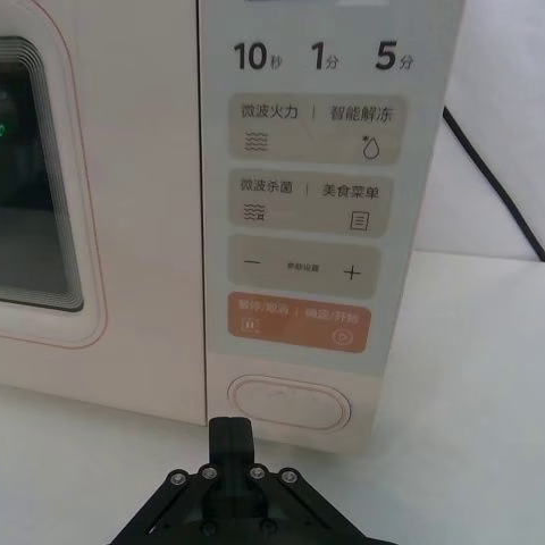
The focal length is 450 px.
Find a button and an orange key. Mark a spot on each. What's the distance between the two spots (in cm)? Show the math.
Button: at (287, 402), depth ≈ 21.2 cm
Orange key: at (299, 321), depth ≈ 18.9 cm
Offset in the image plane ≈ 4.0 cm
Depth offset = 21.2 - 18.9 = 2.3 cm
Total distance = sqrt(offset in the image plane^2 + depth offset^2) = sqrt(4.0^2 + 2.3^2) = 4.6 cm
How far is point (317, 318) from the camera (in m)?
0.19
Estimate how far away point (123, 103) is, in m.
0.17
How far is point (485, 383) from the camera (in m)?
0.28
